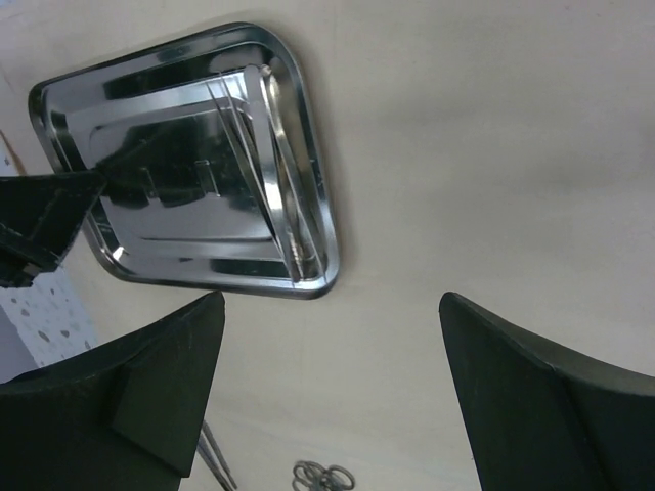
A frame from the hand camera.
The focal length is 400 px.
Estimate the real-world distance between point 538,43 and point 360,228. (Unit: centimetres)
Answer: 12 centimetres.
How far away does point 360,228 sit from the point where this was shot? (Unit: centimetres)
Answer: 23 centimetres.
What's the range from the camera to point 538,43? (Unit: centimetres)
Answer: 16 centimetres.
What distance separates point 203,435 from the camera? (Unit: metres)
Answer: 0.44 metres.
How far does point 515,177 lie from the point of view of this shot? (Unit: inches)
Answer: 7 inches.
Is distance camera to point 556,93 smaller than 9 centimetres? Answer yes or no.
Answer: No.
